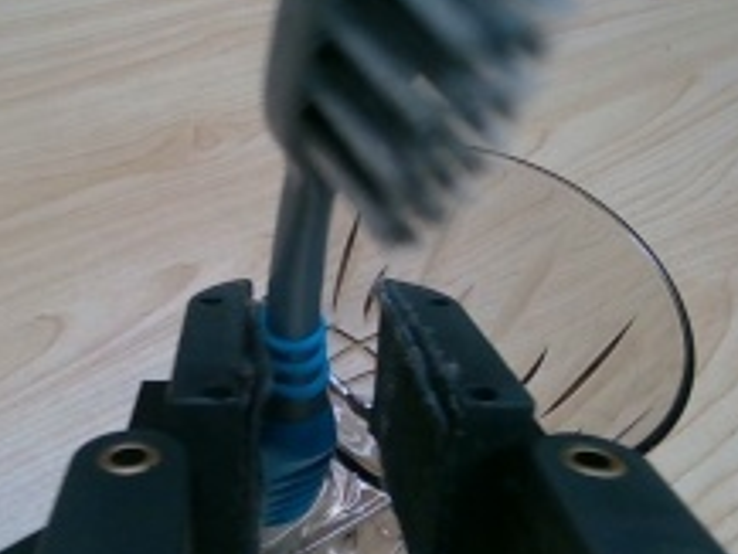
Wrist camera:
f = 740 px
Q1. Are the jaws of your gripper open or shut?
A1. The jaws of my gripper are open.

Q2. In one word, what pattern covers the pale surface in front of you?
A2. Woodgrain

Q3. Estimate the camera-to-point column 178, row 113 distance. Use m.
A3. about 0.302 meters

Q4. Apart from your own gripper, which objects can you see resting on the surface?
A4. I can see a grey and blue toothbrush and a clear glass container.

